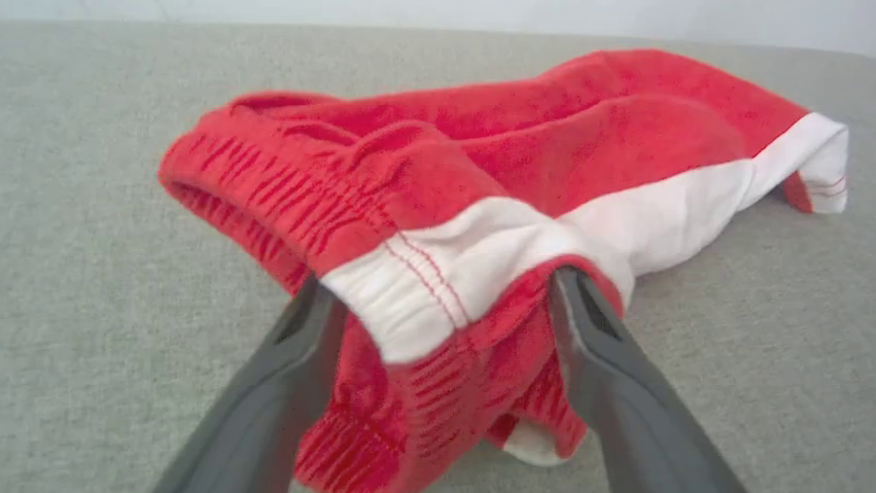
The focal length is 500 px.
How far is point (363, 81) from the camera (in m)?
0.290
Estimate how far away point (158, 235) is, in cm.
18.7
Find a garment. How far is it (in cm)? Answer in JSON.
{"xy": [422, 195], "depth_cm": 10.5}
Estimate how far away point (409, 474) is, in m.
0.111
